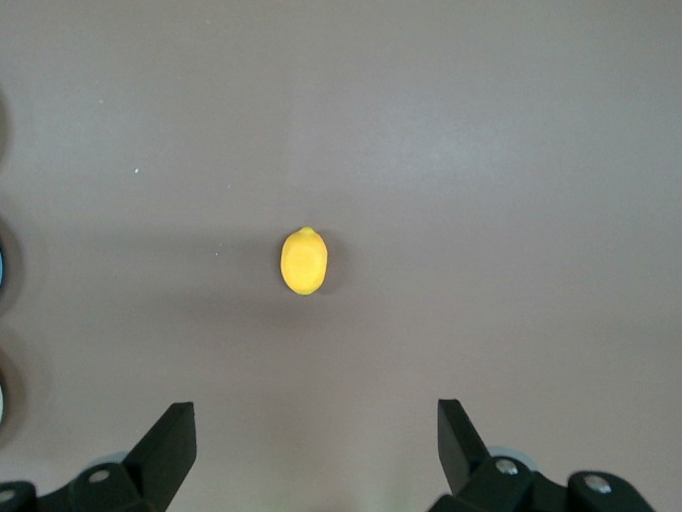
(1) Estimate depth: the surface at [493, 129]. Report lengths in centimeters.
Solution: 55.0 cm
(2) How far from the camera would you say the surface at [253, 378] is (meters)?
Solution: 0.624 m
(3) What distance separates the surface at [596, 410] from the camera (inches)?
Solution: 24.1 in
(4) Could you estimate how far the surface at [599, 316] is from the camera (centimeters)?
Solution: 58.7 cm
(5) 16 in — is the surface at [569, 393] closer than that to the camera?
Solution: No
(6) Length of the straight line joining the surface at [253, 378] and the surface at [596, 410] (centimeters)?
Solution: 51.8 cm
